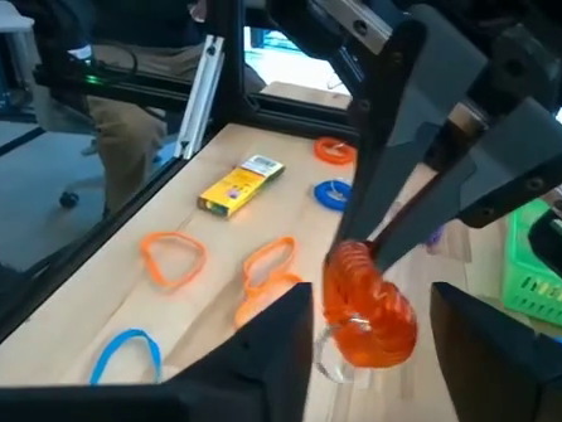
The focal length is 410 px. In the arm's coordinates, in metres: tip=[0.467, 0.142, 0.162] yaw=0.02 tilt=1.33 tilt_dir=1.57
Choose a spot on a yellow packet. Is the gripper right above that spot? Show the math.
Yellow packet: at (241, 184)
Where the gripper would land: (380, 295)
Gap right in the picture ≈ -0.101 m
Gap up in the picture ≈ 0.286 m
Picture right, in the arm's axes = (cos(yaw), sin(yaw)) = (cos(0.02), sin(0.02)) = (1.000, 0.020)
Picture up, in the arm's axes = (-sin(yaw), cos(yaw)) = (-0.020, 1.000)
Move = gap right × picture right + gap up × picture up = -0.101 × (1.000, 0.020) + 0.286 × (-0.020, 1.000) = (-0.107, 0.284) m
Goal = tip + move = (0.467, 0.142) + (-0.107, 0.284) = (0.360, 0.426) m
Length of the move = √((-0.107)² + 0.284²) = 0.303 m
Lined up (within 0.02 m)? 0.303 ≥ 0.02, so no
